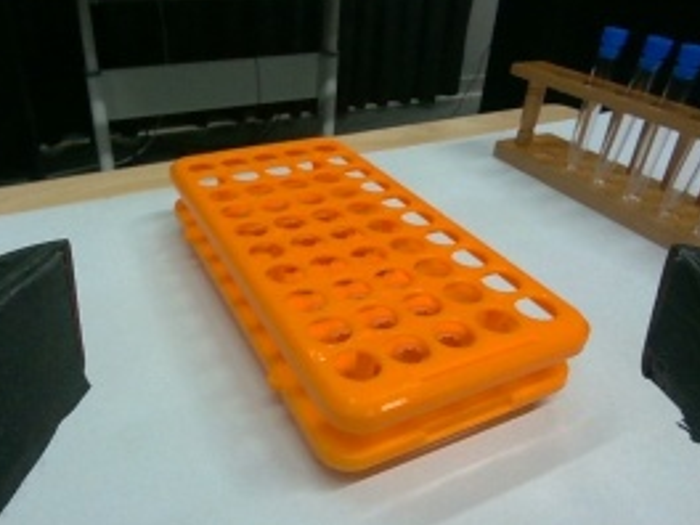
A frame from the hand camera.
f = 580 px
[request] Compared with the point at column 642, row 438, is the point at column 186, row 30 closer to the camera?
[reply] no
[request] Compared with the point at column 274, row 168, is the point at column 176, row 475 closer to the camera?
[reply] yes
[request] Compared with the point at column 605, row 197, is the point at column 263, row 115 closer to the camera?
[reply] no
